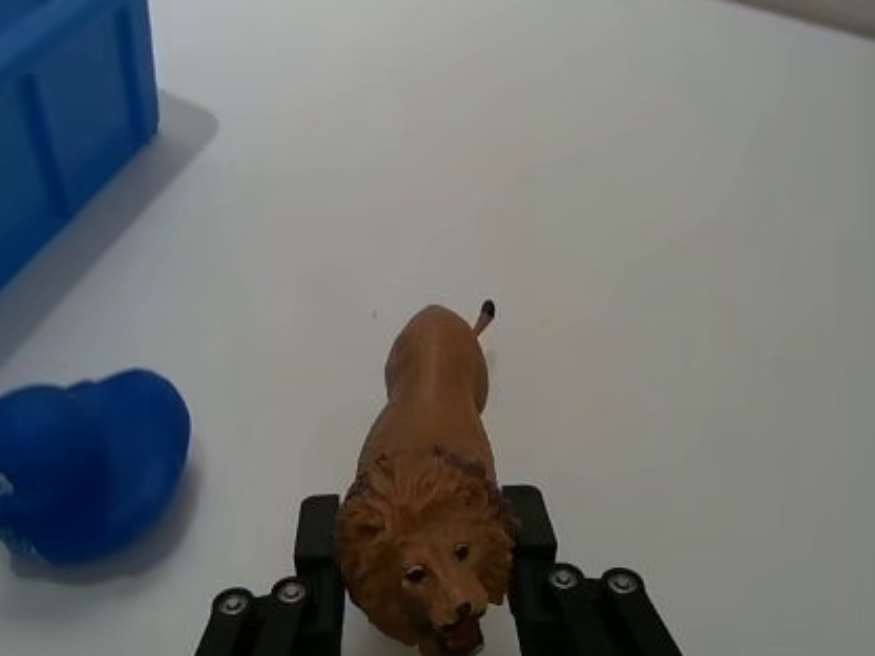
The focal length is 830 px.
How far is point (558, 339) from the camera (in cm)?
26.1
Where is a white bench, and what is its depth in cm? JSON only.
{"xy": [737, 226], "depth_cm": 30.7}
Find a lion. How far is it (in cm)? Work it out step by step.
Position in the image: (436, 434)
Opposite edges: (344, 497), (499, 492)
Size in pixels = sqrt((499 - 344)^2 + (497 - 492)^2) = 155 px
True size ≈ 2.9 cm
Distance from the camera = focal length * true size / size in pixels = 830 * 2.9 / 155 = 15.5 cm
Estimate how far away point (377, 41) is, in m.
0.373
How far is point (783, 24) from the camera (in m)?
0.418
